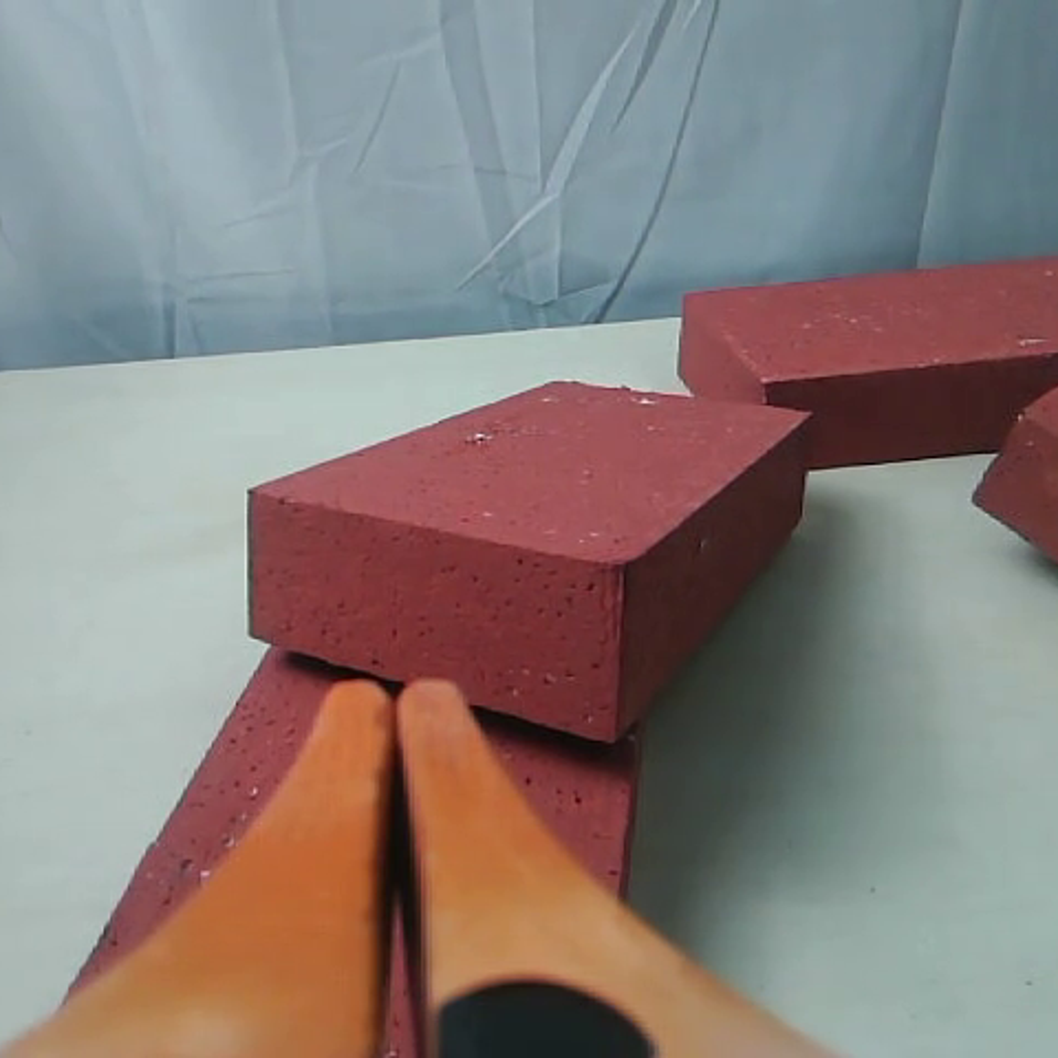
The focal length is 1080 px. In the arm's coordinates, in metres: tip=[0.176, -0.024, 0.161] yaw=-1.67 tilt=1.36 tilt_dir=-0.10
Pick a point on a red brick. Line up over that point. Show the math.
Red brick: pixel (1034, 486)
Going straight down, the gripper lands: below the picture
Gap right in the picture ~ 0.247 m
Gap up in the picture ~ 0.270 m
Picture right, in the arm's axes = (cos(yaw), sin(yaw)) = (cos(-1.67), sin(-1.67)) = (-0.099, -0.995)
Picture up, in the arm's axes = (-sin(yaw), cos(yaw)) = (0.995, -0.099)
Move = gap right * picture right + gap up * picture up = 0.247 * (-0.099, -0.995) + 0.270 * (0.995, -0.099) = (0.244, -0.272) m
Target = tip + move = (0.176, -0.024) + (0.244, -0.272) = (0.420, -0.296) m
Length of the move = sqrt(0.244**2 + (-0.272)**2) = 0.365 m
Lined up before the move (within 0.02 m)? 0.365 >= 0.02, so no
